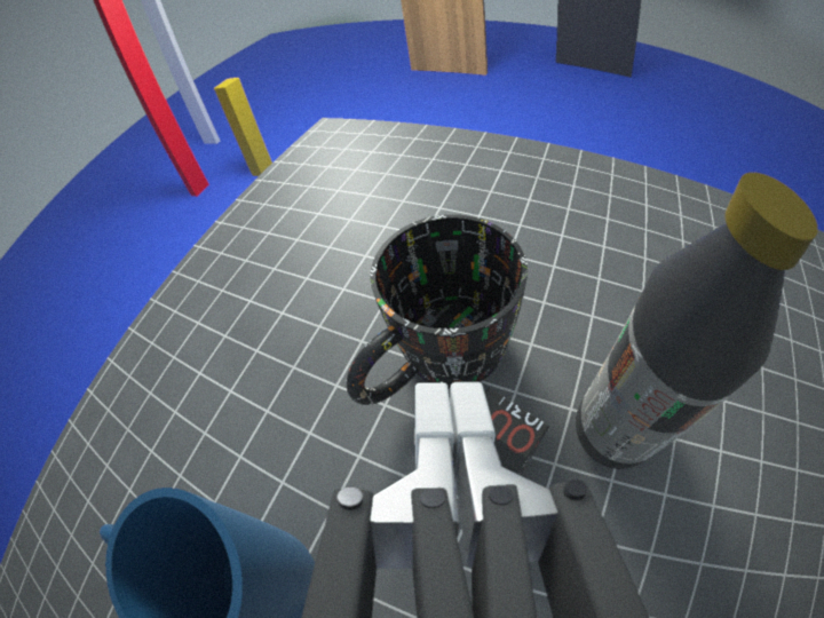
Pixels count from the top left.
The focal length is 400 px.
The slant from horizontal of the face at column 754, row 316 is 65°.
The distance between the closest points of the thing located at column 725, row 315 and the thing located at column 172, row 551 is 17.1 centimetres.
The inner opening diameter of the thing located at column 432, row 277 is 7.9 centimetres.
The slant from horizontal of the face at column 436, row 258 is 85°.
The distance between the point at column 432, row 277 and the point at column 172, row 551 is 23.4 centimetres.
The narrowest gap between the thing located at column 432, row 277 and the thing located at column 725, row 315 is 5.3 centimetres.
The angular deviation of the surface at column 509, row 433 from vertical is 90°.
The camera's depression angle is 53°.
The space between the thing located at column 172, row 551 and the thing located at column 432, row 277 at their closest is 8.3 centimetres.
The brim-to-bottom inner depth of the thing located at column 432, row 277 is 7.8 centimetres.
